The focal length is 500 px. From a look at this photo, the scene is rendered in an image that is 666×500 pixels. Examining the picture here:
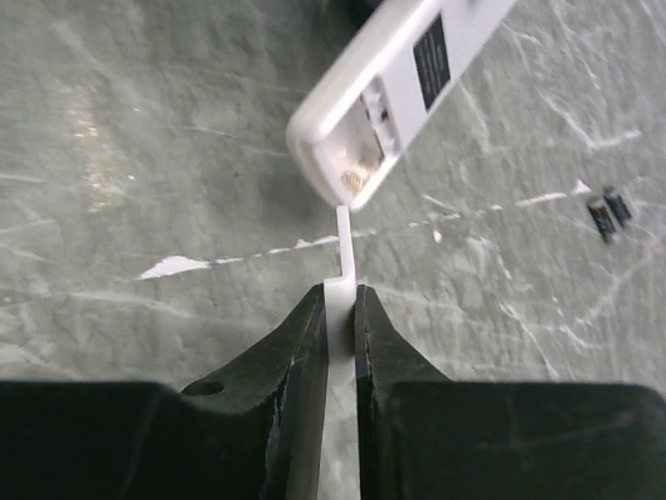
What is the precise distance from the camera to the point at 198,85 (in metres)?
0.191

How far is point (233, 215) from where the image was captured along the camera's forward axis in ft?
0.648

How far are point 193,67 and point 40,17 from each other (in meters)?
0.050

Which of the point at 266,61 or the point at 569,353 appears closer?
the point at 266,61

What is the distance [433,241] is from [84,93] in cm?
17.3

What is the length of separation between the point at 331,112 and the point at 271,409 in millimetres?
106

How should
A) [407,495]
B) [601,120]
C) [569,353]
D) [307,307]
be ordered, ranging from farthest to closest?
[601,120], [569,353], [307,307], [407,495]

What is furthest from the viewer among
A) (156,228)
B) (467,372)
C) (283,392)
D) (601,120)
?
(601,120)

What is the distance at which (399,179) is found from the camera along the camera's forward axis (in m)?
0.250

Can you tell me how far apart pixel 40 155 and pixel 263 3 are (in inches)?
4.29

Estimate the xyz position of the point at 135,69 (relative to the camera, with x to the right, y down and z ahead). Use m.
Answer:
(-0.070, -0.064, 0.178)

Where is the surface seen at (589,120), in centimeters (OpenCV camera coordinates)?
(19.8, -10.0, 36.8)

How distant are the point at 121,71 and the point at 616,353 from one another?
38.7cm

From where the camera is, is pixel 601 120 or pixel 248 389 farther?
pixel 601 120

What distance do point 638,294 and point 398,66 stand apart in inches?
14.02

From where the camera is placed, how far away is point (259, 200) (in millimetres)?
204

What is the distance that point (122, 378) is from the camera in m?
0.172

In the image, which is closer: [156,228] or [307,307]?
[307,307]

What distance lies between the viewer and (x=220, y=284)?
194 millimetres

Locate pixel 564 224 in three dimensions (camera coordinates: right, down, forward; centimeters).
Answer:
(16.4, -1.8, 34.1)

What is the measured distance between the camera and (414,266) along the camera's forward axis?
0.254m

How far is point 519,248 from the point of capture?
30.7 cm

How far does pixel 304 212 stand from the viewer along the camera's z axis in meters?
0.217
